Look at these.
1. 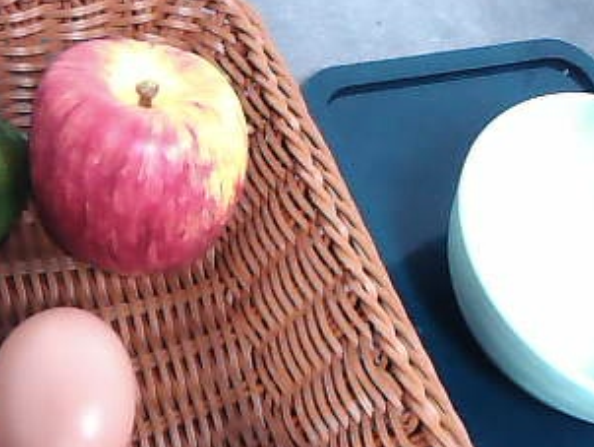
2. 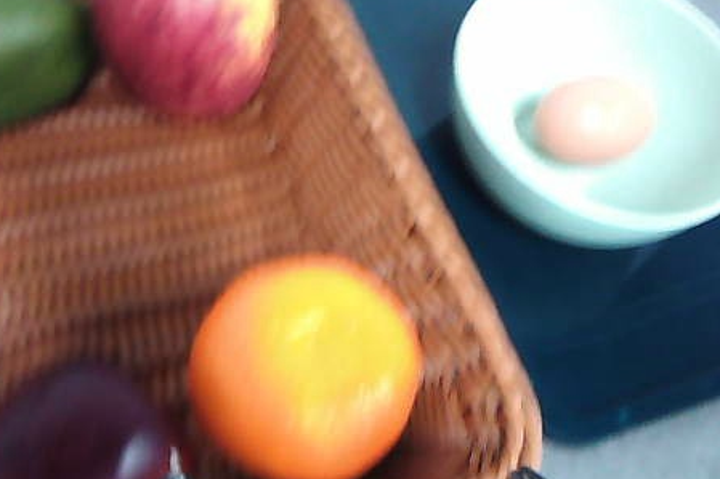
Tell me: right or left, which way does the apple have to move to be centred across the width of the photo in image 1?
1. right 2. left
1
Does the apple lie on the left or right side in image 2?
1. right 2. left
2
